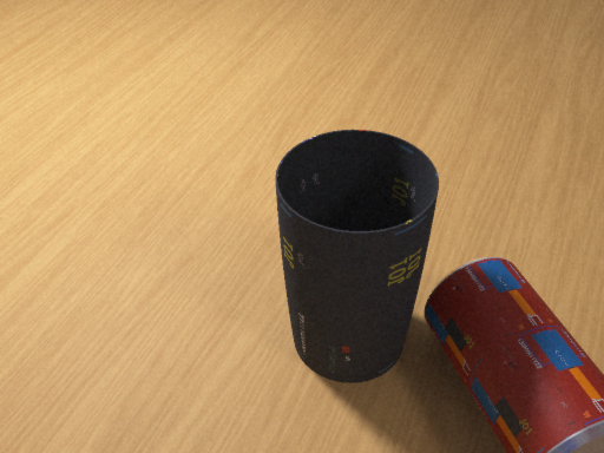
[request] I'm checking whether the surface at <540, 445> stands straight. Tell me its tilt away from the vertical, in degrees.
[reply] 34
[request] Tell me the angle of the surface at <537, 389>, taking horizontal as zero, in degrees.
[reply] 31
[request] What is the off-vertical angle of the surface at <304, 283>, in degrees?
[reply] 2
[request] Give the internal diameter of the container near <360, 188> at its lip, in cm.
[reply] 8.3
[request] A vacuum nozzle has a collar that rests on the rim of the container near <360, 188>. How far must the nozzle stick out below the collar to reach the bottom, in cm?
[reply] 13.4
